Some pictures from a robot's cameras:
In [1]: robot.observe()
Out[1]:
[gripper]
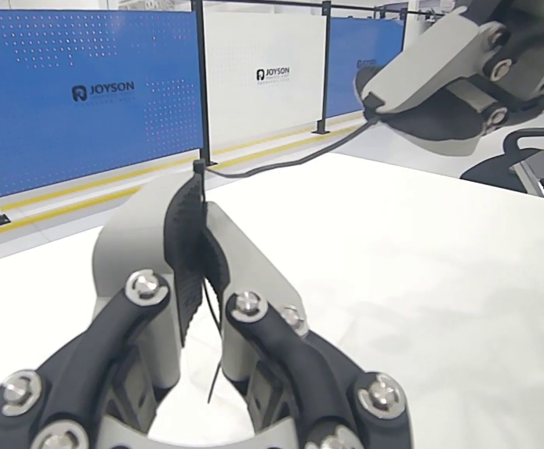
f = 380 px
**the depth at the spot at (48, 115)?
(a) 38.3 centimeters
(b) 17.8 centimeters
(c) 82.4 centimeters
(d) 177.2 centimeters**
d

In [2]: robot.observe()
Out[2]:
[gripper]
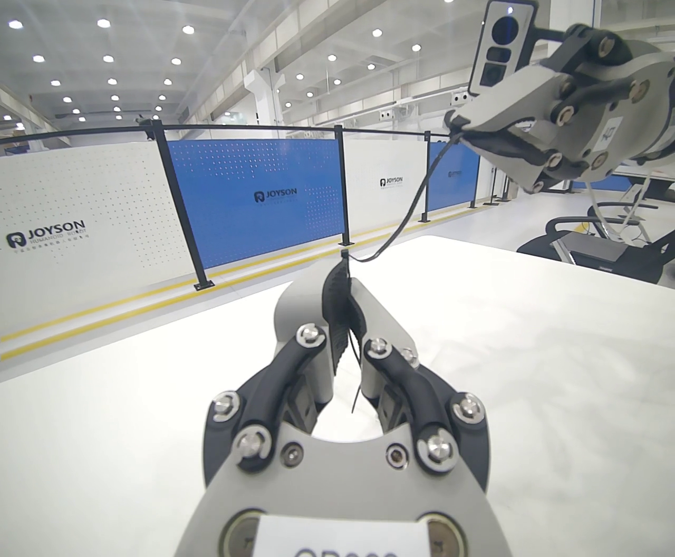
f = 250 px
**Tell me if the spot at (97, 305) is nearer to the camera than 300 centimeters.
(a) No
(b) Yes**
b

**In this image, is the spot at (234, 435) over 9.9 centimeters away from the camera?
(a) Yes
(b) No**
b

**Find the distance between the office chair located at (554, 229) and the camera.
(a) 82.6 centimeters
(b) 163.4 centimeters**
a

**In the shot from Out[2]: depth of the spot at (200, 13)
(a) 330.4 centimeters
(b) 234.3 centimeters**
a

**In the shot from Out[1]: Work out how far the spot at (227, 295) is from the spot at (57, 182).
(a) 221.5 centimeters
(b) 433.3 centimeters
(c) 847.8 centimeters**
a

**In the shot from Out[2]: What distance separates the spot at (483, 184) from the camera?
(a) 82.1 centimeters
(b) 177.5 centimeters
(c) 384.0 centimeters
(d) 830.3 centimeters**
c

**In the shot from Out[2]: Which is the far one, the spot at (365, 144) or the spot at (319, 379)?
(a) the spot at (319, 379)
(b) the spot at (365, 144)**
b

